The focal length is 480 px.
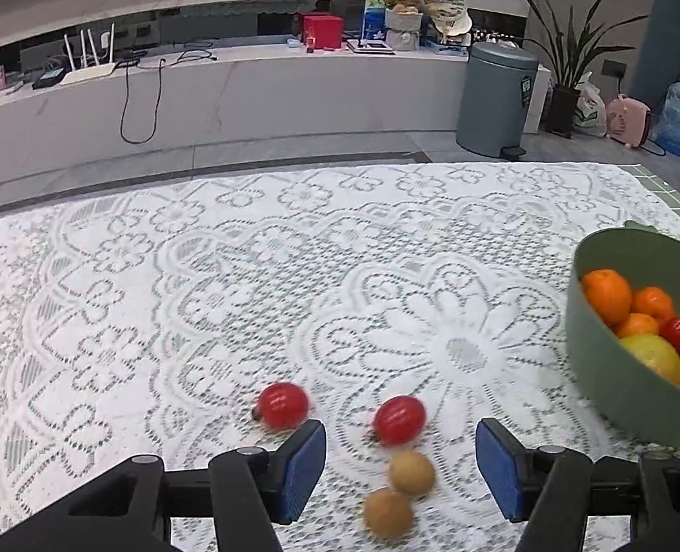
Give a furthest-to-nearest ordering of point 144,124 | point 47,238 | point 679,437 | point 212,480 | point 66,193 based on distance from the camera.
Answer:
1. point 144,124
2. point 66,193
3. point 47,238
4. point 679,437
5. point 212,480

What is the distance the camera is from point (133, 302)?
0.388 metres

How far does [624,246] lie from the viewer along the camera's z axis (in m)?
0.359

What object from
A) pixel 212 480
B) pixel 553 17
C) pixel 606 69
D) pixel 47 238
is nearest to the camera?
pixel 212 480

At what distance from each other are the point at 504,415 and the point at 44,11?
2012 millimetres

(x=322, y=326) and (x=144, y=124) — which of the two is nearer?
(x=322, y=326)

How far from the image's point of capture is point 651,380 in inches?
9.11

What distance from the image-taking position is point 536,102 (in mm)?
1846

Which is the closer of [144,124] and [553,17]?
[144,124]

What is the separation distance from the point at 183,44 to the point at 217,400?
180.1 centimetres

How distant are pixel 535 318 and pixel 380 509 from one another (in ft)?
0.753

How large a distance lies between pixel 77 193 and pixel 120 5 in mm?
745

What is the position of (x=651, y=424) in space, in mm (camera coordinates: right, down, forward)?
(197, 93, 249)

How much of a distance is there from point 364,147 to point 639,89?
1713 millimetres

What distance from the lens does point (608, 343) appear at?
0.256m

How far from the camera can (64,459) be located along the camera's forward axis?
0.265 metres

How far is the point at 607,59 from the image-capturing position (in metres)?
2.052

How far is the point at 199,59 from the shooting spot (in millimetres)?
1544

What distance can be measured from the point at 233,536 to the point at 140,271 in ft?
1.291

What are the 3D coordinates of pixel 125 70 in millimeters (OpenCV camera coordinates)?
(-764, -723, 1461)

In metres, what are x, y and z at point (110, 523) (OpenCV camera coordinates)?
(-0.040, 0.040, 0.066)

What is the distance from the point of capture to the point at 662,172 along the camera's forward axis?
1.815 m
